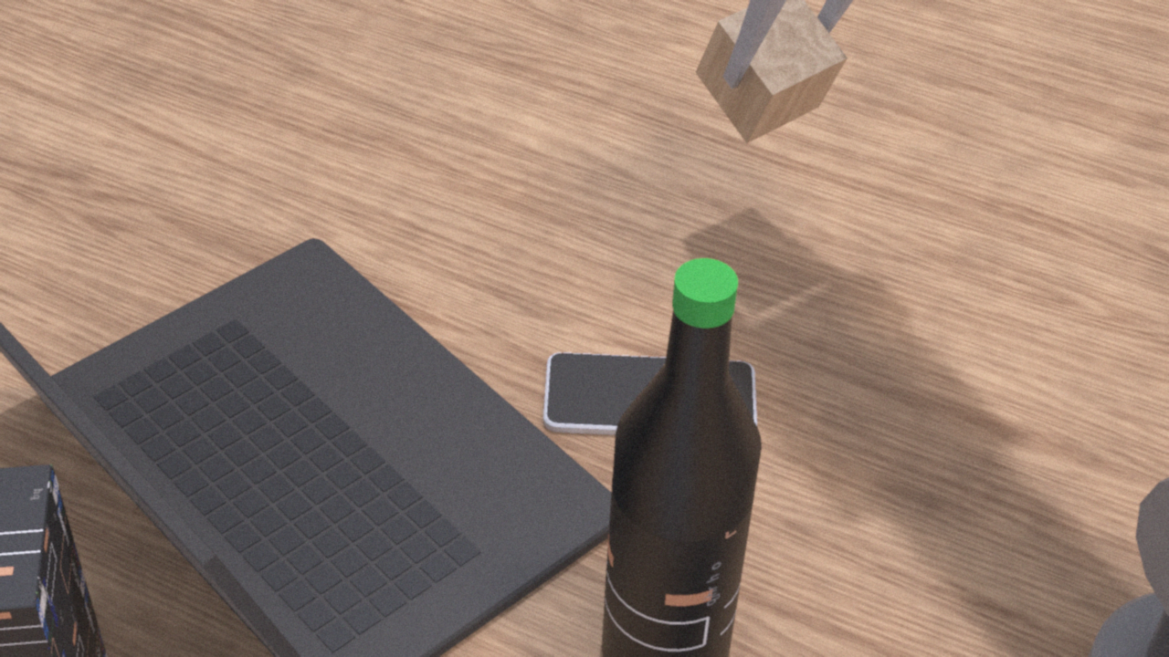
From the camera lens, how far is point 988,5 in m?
1.514

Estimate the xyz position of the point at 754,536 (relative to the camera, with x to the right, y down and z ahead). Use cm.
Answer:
(10.7, 13.0, 109.9)

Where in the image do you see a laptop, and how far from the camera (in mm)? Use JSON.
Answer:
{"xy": [327, 462], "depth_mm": 1113}

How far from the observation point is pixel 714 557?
0.920 m

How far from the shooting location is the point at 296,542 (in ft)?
3.504

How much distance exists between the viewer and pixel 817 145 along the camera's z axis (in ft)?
4.503

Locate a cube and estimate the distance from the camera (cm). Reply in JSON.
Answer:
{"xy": [774, 70], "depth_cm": 113.5}

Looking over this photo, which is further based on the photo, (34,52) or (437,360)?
(34,52)

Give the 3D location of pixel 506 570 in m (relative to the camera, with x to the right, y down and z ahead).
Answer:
(-0.047, 0.147, 1.059)

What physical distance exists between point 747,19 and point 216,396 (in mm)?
421

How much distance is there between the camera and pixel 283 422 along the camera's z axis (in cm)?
113.6

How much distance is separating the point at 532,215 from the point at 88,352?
335 mm

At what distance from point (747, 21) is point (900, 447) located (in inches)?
11.70

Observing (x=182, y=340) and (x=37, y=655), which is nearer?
(x=37, y=655)

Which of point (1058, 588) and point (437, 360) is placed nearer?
point (1058, 588)

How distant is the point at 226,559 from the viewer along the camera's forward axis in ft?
3.472

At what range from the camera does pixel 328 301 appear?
121.7 centimetres

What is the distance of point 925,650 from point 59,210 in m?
0.699

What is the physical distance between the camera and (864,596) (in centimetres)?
106.9
